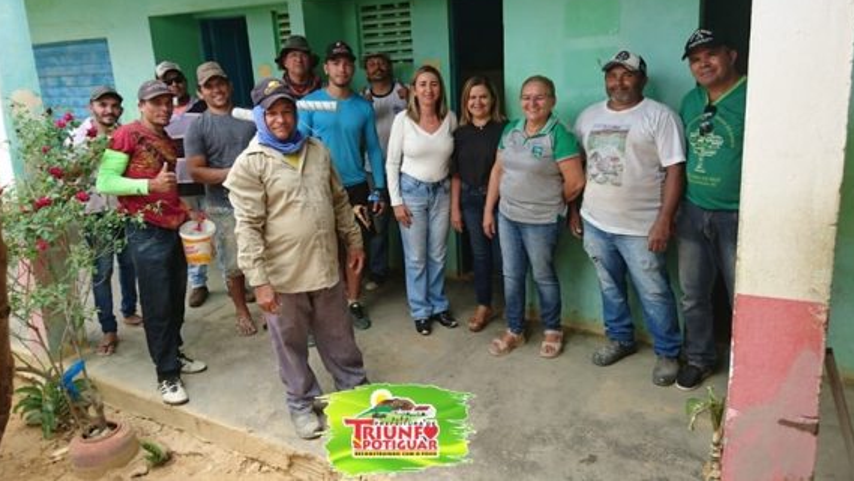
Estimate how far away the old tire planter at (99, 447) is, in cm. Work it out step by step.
Endpoints: (68, 463), (137, 436)
True size ≈ 38.1 cm
Size in pixels = √((137 - 68)² + (463 - 436)²) = 74 px
Focal length ≈ 630 px
Depth = focal length · true size / size in pixels = 630 · 38.1 / 74 = 324.4 cm
